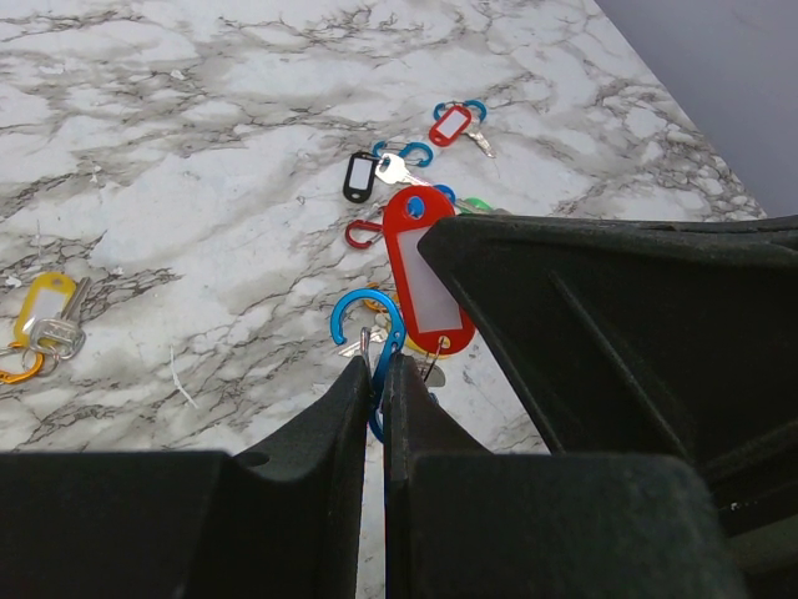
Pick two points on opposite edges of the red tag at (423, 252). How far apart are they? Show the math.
Physical span ~ 4.9 cm
Edges: (412, 186), (441, 353)
Apparent span = sqrt((441 - 412)**2 + (353 - 186)**2) = 169 px
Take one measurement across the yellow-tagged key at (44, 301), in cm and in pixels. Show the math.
Physical span ~ 4.7 cm
Edges: (18, 342), (62, 273)
Apparent span = sqrt((62 - 18)**2 + (342 - 273)**2) = 82 px
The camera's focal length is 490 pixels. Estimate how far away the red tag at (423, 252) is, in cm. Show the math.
Distance from the camera = focal length * physical span / apparent span = 490 * 4.9 / 169 = 14.2 cm
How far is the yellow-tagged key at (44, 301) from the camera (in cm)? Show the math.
Distance from the camera = focal length * physical span / apparent span = 490 * 4.7 / 82 = 28.1 cm
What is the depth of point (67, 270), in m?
0.299
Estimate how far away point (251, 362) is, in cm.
30.2
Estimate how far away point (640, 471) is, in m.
0.033
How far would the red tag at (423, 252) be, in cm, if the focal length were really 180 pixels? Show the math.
Distance from the camera = focal length * physical span / apparent span = 180 * 4.9 / 169 = 5.2 cm
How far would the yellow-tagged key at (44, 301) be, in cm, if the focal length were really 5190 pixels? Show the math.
Distance from the camera = focal length * physical span / apparent span = 5190 * 4.7 / 82 = 297.5 cm
